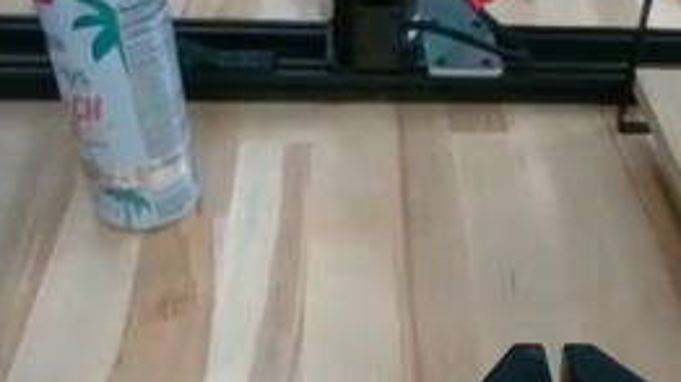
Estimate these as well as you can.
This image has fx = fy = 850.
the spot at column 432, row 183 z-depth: 51.1 cm
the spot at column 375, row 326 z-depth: 42.4 cm
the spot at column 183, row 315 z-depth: 43.5 cm
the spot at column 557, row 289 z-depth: 43.8 cm
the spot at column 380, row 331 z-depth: 42.0 cm
